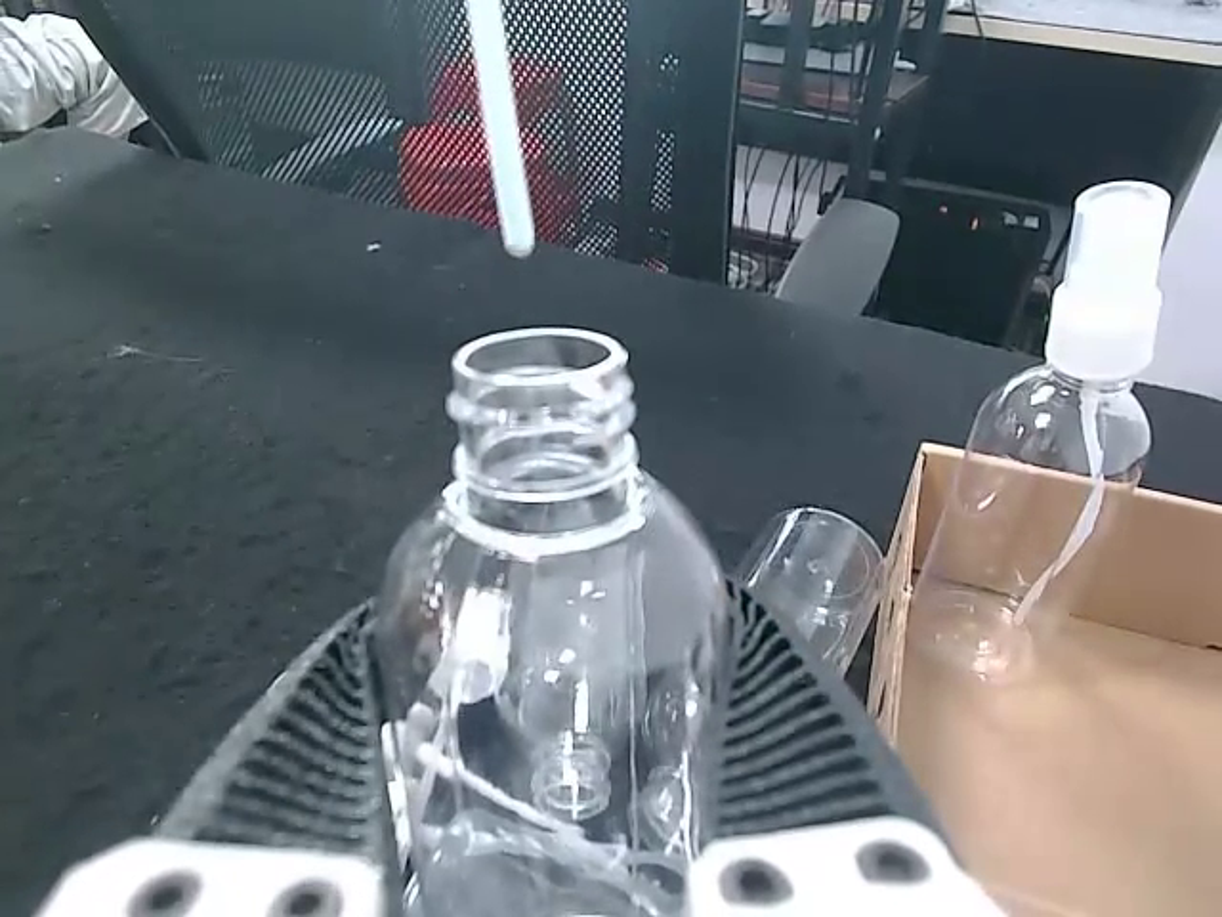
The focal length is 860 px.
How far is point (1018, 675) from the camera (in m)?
0.29
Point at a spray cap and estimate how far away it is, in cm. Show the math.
Location: (1104, 300)
Edges: (1094, 379), (1126, 182)
Span in the image = √((1126 - 1094)² + (379 - 182)²) = 200 px
Physical span ≈ 4.9 cm
Distance = focal length · physical span / span in the image = 860 · 4.9 / 200 = 21.1 cm
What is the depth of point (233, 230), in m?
0.55
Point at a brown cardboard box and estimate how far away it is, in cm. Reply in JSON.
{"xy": [1072, 782], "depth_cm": 26.3}
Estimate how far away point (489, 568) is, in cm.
10.3
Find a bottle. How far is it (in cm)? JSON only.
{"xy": [1058, 440], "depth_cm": 23.9}
